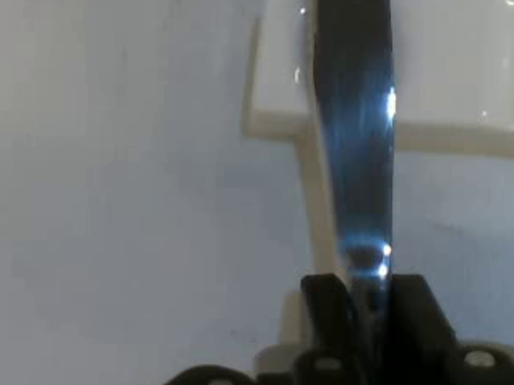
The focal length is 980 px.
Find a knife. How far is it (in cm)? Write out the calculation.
Pixel: (352, 51)
Opposite edges: (314, 49), (393, 45)
Span in pixels = sqrt((393 - 314)^2 + (49 - 45)^2) = 79 px
Physical span: about 1.4 cm
Distance = focal length * physical span / span in pixels = 980 * 1.4 / 79 = 17.4 cm
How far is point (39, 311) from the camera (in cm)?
23.0
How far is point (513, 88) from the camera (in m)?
0.214
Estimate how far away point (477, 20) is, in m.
0.218
